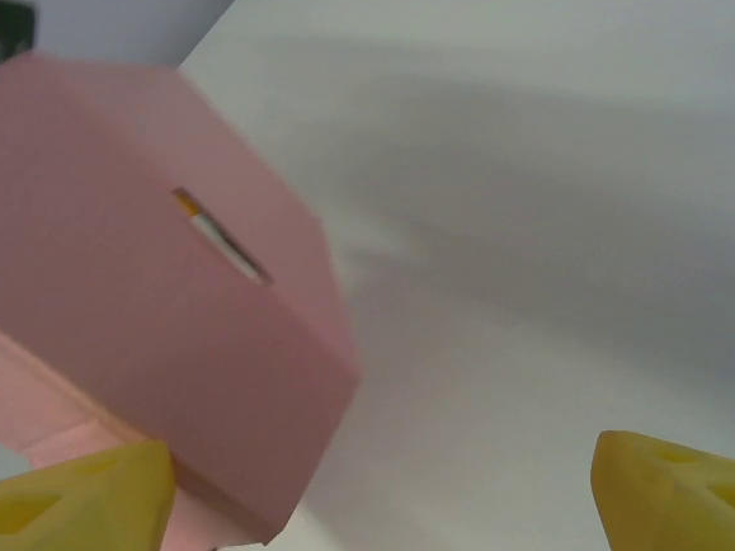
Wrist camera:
**Please compare pixel (620,373) and the pink box at (128,319) and say which is nearer to the camera.
(A) the pink box at (128,319)
(B) pixel (620,373)**
A

**How far would I have to move to get from the pink box at (128,319) to pixel (702,202) in a straight line?
(A) 17 in
(B) 25 in
(C) 12 in**
C

**At what distance from the camera does pixel (443,22) appear?
(A) 33 in
(B) 63 in
(C) 9 in
(D) 18 in**
D

**What is the distance between the camera and pixel (79,547)?
(A) 3 in
(B) 5 in**
A

